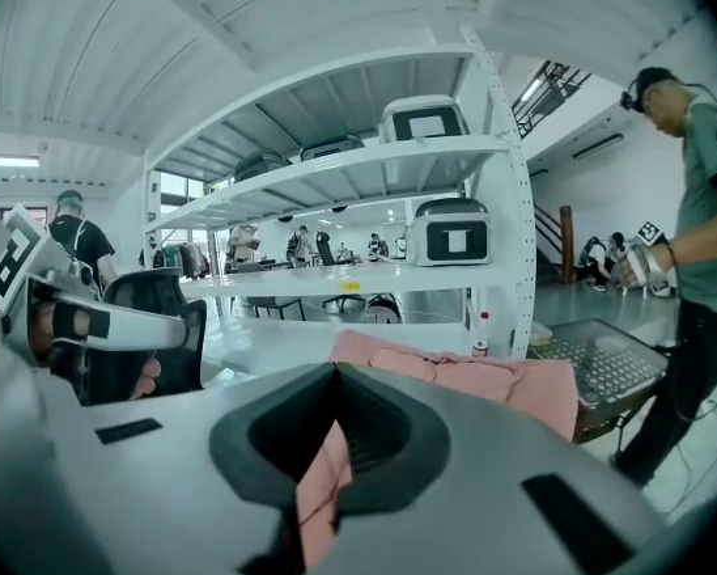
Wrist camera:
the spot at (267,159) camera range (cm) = 78
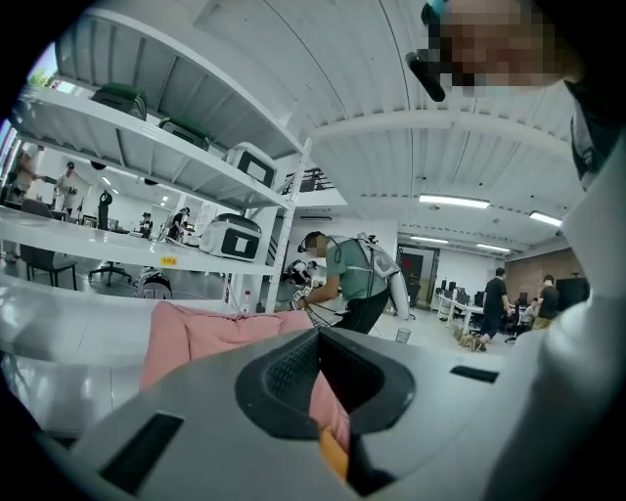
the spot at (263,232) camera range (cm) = 127
